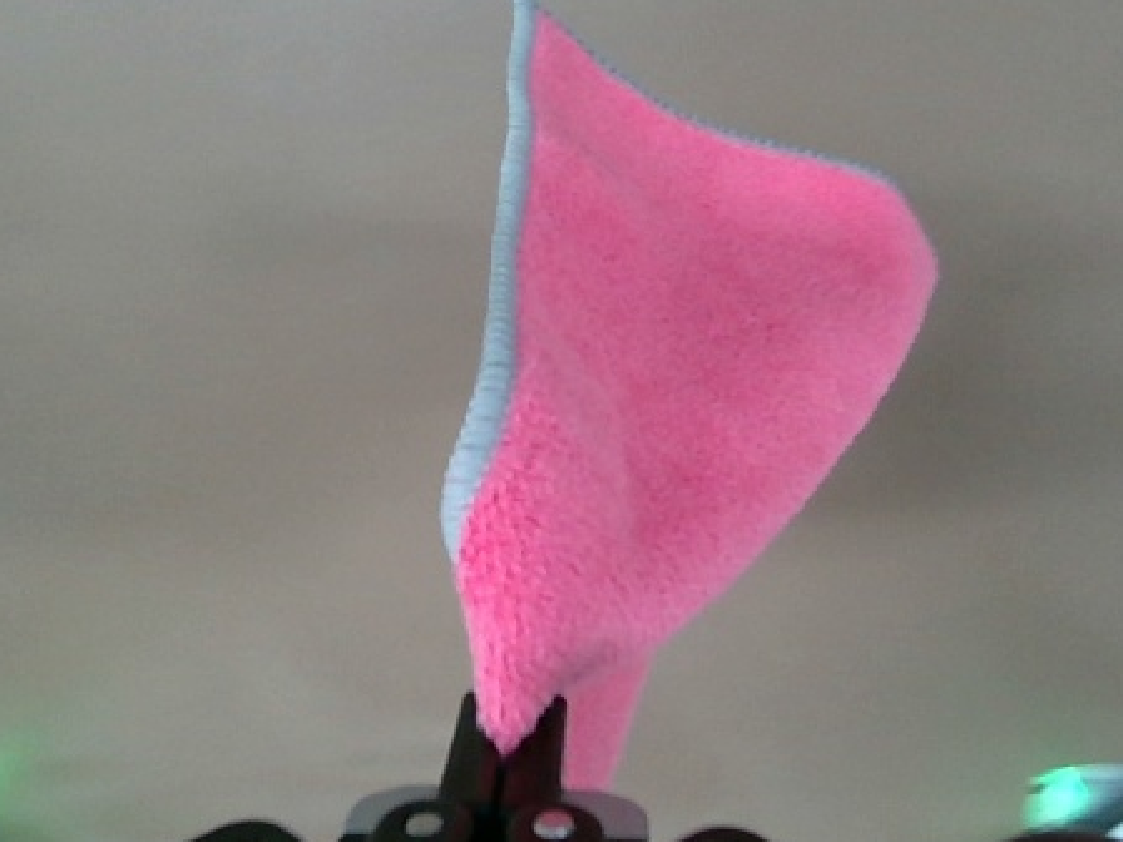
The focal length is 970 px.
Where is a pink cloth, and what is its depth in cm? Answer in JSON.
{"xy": [708, 294], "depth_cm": 16.8}
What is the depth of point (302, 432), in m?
0.62
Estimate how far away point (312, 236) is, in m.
0.57
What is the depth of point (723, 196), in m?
0.17
